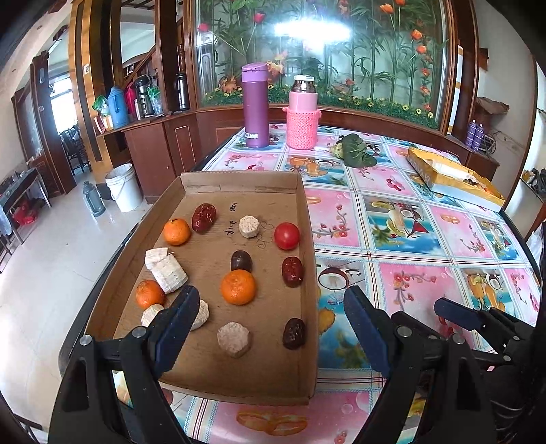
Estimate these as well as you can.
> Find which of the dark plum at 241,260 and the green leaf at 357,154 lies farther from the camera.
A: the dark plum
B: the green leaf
B
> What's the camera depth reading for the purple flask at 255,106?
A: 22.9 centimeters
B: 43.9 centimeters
B
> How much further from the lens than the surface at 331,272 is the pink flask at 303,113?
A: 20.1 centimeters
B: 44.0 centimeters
A
